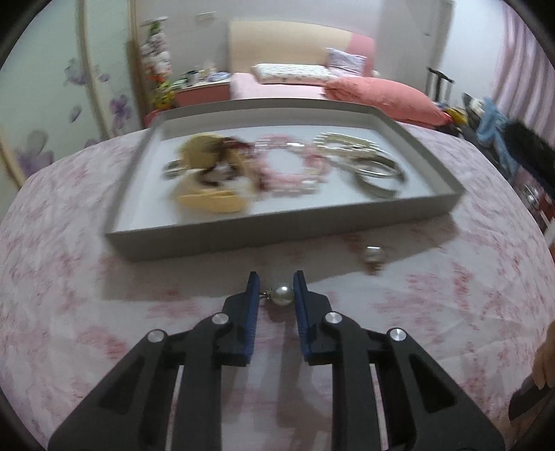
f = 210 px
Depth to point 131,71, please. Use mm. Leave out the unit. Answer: 1150
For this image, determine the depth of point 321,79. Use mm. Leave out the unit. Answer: 1388
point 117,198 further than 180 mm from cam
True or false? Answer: False
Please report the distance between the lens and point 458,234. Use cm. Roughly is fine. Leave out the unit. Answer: 16
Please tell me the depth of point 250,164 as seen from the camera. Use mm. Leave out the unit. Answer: 162
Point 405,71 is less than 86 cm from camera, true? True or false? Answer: False
